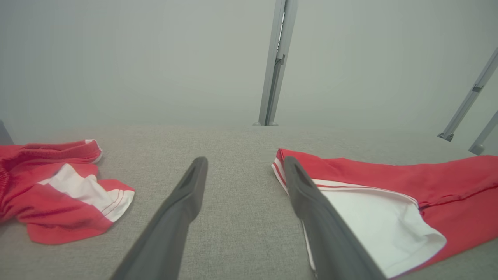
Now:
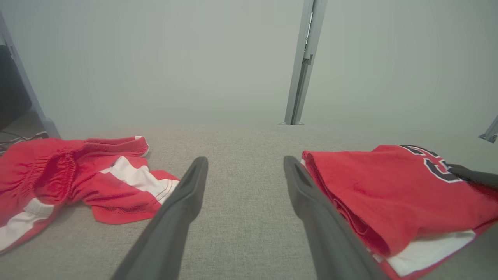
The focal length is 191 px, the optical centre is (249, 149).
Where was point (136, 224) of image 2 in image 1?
[78, 243]
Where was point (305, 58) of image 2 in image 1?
[277, 58]
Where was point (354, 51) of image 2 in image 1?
[325, 53]
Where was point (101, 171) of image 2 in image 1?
[40, 182]
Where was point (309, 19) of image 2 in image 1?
[281, 19]
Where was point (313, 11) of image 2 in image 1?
[285, 11]
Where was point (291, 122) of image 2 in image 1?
[266, 122]
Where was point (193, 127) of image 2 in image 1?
[157, 128]
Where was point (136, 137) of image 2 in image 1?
[86, 141]
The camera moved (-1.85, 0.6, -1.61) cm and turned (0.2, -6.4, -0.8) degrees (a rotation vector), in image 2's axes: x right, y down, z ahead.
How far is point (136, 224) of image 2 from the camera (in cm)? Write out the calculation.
Match in image 1: (78, 243)
Lens distortion: too large to triangulate
Depth ≈ 20.2 cm
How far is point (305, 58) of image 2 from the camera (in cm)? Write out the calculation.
Match in image 1: (277, 58)
Lens distortion: small
Corrected for the turn = (277, 58) rotated by (-0.2, 6.4, 0.8) degrees = (300, 57)
Disparity in x = 300 - 305 = -5 px, too small to triangulate
Depth ≈ 66.7 cm
